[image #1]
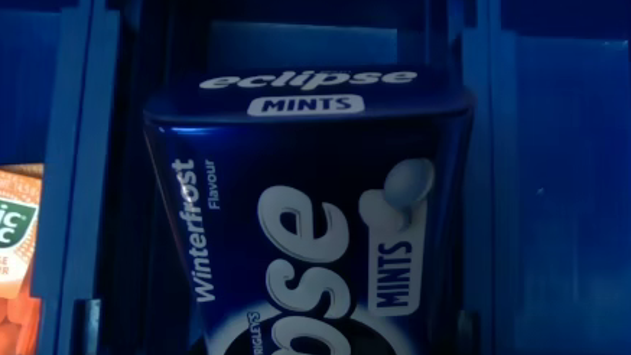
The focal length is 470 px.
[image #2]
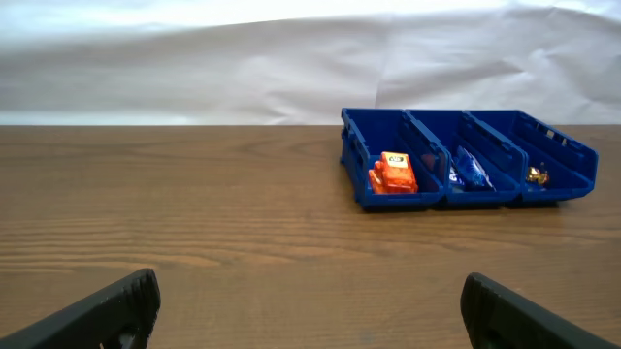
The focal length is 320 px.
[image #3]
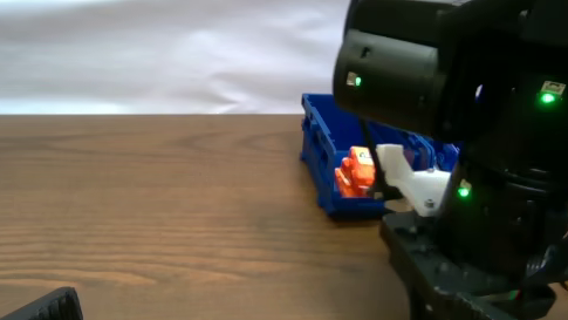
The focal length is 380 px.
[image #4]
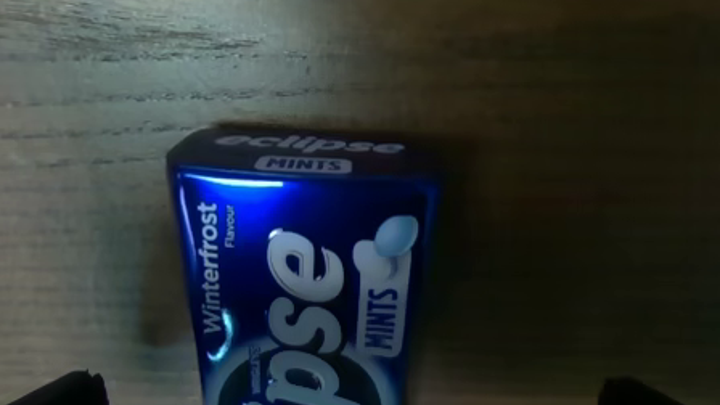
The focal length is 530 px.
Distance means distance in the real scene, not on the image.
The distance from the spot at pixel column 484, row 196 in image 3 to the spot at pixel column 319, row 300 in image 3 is 16.7 cm.
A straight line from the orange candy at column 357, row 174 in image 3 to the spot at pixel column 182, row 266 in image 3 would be 19.9 cm long.
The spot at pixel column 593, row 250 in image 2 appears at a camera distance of 35.5 cm.
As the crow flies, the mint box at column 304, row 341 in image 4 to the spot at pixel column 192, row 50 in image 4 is 4.9 cm.
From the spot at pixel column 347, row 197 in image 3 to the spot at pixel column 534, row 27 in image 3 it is 24.5 cm.
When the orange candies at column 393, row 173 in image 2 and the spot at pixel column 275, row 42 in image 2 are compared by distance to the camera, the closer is the orange candies at column 393, row 173 in image 2.
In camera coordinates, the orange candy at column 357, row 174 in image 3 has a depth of 40.1 cm.
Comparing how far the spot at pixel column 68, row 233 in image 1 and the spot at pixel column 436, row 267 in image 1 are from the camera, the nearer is the spot at pixel column 436, row 267 in image 1.
